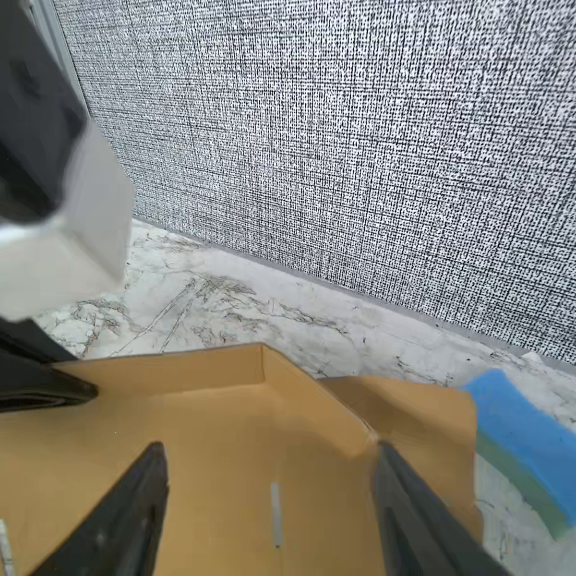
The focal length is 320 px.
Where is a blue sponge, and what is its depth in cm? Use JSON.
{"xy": [565, 481], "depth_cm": 23.6}
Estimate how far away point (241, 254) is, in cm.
57.3
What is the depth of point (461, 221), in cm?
37.5
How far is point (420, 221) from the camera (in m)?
0.40
